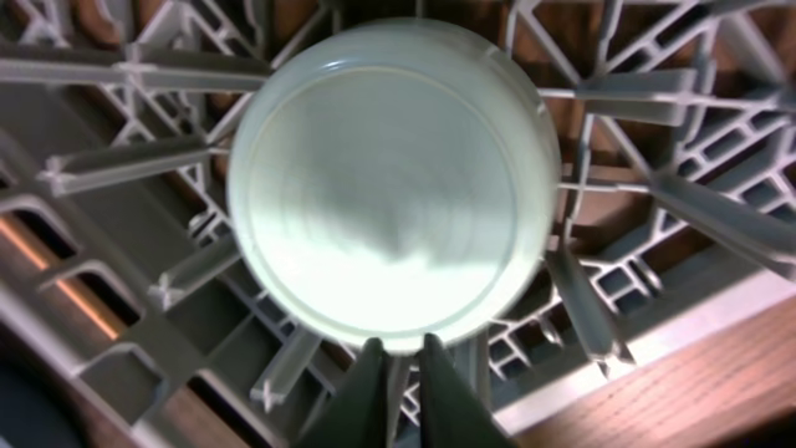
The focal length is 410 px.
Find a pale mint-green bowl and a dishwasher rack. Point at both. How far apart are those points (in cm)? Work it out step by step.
Pale mint-green bowl: pixel (391, 187), depth ≈ 11.2 cm
Dishwasher rack: pixel (105, 176), depth ≈ 15.0 cm
Offset across the image ≈ 10.8 cm
Depth offset = 15.0 - 11.2 = 3.8 cm
Distance = √(offset across the image² + depth offset²) = √(10.8² + 3.8²) = 11.4 cm
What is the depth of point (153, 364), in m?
0.175
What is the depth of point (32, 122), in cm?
19.7
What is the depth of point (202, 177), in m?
0.212
